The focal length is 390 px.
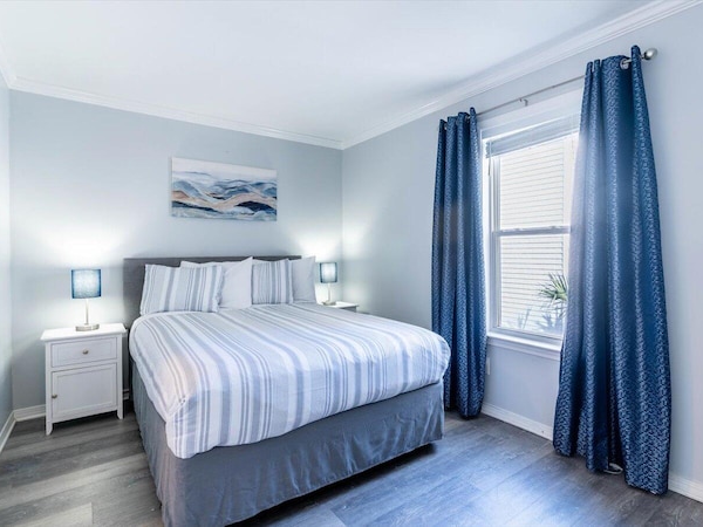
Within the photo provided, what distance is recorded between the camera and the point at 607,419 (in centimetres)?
224

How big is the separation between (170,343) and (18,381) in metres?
1.77

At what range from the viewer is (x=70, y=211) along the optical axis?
315 centimetres

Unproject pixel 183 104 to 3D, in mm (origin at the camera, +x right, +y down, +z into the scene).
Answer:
(-1468, -1386, 3447)

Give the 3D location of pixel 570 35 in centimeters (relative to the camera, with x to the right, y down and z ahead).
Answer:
(133, -139, 239)

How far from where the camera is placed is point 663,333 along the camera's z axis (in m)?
1.99

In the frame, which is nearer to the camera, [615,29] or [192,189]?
[615,29]

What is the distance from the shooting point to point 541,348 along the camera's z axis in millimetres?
2642

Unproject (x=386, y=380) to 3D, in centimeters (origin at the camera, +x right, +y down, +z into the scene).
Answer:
(19, 63, 213)

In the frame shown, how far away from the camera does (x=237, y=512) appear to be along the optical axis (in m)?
1.71

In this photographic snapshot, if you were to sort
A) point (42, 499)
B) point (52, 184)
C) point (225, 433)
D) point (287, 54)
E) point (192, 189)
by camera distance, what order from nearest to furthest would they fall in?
point (225, 433)
point (42, 499)
point (287, 54)
point (52, 184)
point (192, 189)

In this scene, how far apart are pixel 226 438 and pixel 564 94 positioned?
2.74 metres

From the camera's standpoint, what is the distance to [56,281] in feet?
10.2

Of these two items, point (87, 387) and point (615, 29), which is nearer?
point (615, 29)

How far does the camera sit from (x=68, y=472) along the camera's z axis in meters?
2.21

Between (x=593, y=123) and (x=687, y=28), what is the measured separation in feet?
1.87

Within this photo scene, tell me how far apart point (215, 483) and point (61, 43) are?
2.73 meters

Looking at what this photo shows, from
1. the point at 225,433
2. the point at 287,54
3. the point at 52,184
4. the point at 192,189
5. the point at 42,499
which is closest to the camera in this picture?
the point at 225,433

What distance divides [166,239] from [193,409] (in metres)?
2.44

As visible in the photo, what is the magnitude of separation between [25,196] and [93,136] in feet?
2.25

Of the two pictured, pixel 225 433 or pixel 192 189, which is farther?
pixel 192 189

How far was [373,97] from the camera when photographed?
3.35m

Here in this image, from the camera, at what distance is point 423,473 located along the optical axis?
7.23ft
